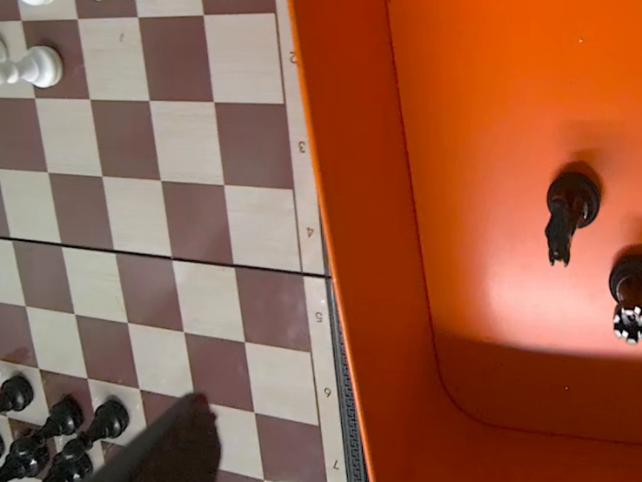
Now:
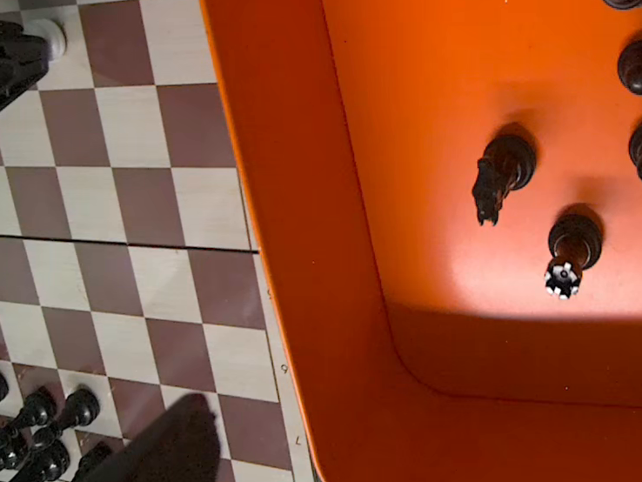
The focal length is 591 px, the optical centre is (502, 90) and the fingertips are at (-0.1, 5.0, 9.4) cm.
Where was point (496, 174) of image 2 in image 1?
[568, 214]
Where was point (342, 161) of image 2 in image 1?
[401, 188]
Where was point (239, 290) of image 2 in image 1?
[286, 310]
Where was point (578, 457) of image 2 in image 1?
out of view
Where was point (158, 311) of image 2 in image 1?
[199, 327]
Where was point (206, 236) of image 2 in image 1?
[255, 255]
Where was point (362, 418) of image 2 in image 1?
[409, 446]
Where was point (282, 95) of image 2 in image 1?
[355, 124]
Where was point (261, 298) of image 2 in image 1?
[309, 320]
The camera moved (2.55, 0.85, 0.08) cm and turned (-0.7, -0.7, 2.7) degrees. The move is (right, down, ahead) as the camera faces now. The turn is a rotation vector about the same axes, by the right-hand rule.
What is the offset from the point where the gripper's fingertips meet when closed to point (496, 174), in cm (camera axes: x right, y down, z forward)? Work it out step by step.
Match in image 1: (568, 214)
Lens distortion: small
With the camera's turn undone = (568, 214) rotated by (0.7, 0.7, -2.7) degrees = (581, 203)
Shift in x = 581 − 496 = 85 px
Pixels from centre = 581 − 502 = 79 px
Depth = (focal length × move right − pixels from centre × move ahead) / shift = (591 × 2.55 − 79 × 0.08) / 85 = (1507.05 − 6.32) / 85 = 1500.73 / 85 = 17.7 cm
Right of the camera ≈ -0.2 cm
Down from the camera ≈ 2.3 cm
From the fingertips = (right, down, depth) − fingertips = (-0.2, 2.3, 17.7) − (-0.1, 5.0, 9.4) = (-0.1, -2.7, 8.3) cm
Would closing now pinch that exact spot? no
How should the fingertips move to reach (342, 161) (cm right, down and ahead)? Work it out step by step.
Match in image 1: (401, 188)
Lens distortion: small
With the camera's turn undone = (401, 188) rotated by (0.7, 0.7, -2.7) degrees = (413, 185)
Shift in x = 413 − 342 = 71 px
Pixels from centre = 413 − 502 = -89 px
Depth = (focal length × move right − pixels from centre × move ahead) / shift = (591 × 2.55 − (-89) × 0.08) / 71 = (1507.05 − (-7.12)) / 71 = 1514.17 / 71 = 21.3 cm
Right of the camera ≈ -5.8 cm
Down from the camera ≈ 2.4 cm
From the fingertips = (right, down, depth) − fingertips = (-5.8, 2.4, 21.3) − (-0.1, 5.0, 9.4) = (-5.7, -2.6, 11.9) cm
Would closing now pinch that exact spot? no
